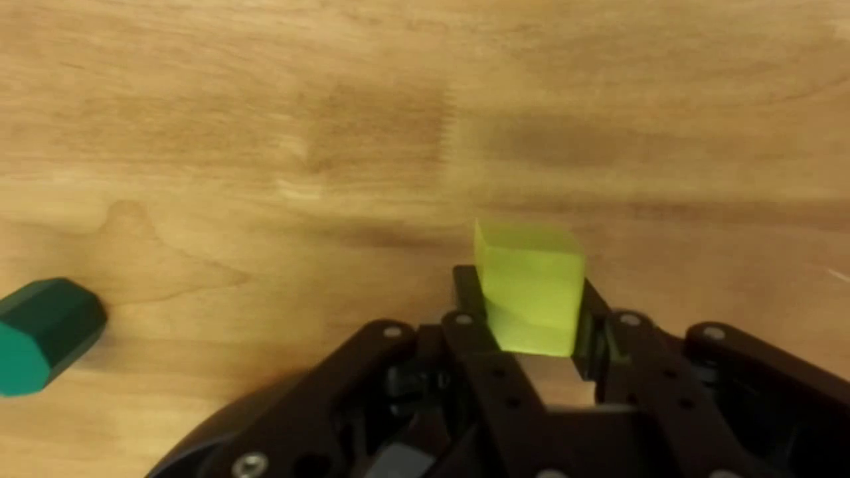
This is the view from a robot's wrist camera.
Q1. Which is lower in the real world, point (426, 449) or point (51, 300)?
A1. point (51, 300)

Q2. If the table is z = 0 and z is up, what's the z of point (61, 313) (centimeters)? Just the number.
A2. 1.9

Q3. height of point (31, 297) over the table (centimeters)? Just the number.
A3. 1.8

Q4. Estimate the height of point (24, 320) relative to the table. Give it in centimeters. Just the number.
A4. 3.1

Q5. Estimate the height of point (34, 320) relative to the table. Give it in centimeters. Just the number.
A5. 2.9

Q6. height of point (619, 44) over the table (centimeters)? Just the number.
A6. 0.0

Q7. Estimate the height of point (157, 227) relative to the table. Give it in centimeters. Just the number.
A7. 0.0

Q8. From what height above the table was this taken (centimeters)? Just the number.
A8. 20.1

